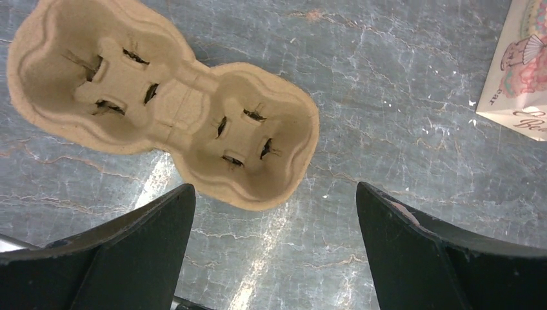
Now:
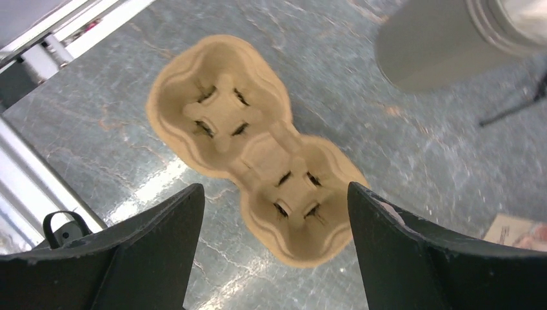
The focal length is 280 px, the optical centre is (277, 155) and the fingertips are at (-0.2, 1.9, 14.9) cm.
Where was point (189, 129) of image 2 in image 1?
[84, 111]
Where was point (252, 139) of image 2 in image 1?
[159, 94]
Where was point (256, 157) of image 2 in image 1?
[171, 111]
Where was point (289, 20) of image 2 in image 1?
out of view
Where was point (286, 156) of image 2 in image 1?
[204, 97]
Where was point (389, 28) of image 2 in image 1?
out of view
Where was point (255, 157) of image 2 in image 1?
[170, 112]
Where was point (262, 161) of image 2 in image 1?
[179, 113]
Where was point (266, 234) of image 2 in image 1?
[219, 188]
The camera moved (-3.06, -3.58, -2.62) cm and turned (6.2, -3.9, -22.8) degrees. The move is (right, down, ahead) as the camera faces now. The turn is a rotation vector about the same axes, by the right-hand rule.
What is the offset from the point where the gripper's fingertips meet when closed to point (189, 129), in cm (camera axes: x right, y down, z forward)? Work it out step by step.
Same point in image 1: (84, 111)
Lens distortion: small
Corrected for the turn = (84, 111) rotated by (-6.2, 3.9, 22.8) degrees = (138, 79)
Parallax in x = 138 − 189 = -51 px
Pixels from centre = 138 − 277 = -139 px
Depth = (focal length × move right − pixels from centre × move ahead) / parallax = (280 × (-3.06) − (-139) × (-2.62)) / (-51) = (-856.8 − 364.18) / (-51) = -1220.98 / (-51) = 23.9 cm
Right of the camera = (x − centre x) × depth / focal length = (189 − 277) × 23.9 / 280 = -7.5 cm
Down from the camera = (y − centre y) × depth / focal length = (129 − 155) × 23.9 / 280 = -2.2 cm
From the fingertips = (right, down, depth) − fingertips = (-7.5, -2.2, 23.9) − (-0.2, 1.9, 14.9) = (-7.3, -4.1, 9.0) cm
Between the fingers? no
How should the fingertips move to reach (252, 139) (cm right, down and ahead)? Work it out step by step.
Same point in image 1: (159, 94)
Lens distortion: small
Corrected for the turn = (159, 94) rotated by (-6.2, 3.9, 22.8) degrees = (208, 90)
Parallax in y = 90 − 139 = -49 px
Pixels from centre = 90 − 155 = -65 px
Depth = (focal length × move down − pixels from centre × move ahead) / parallax = (280 × (-3.58) − (-65) × (-2.62)) / (-49) = (-1002.4 − 170.3) / (-49) = -1172.7 / (-49) = 23.9 cm
Right of the camera = (x − centre x) × depth / focal length = (252 − 277) × 23.9 / 280 = -2.1 cm
Down from the camera = (y − centre y) × depth / focal length = (139 − 155) × 23.9 / 280 = -1.4 cm
From the fingertips = (right, down, depth) − fingertips = (-2.1, -1.4, 23.9) − (-0.2, 1.9, 14.9) = (-1.9, -3.3, 9.0) cm
Between the fingers? no
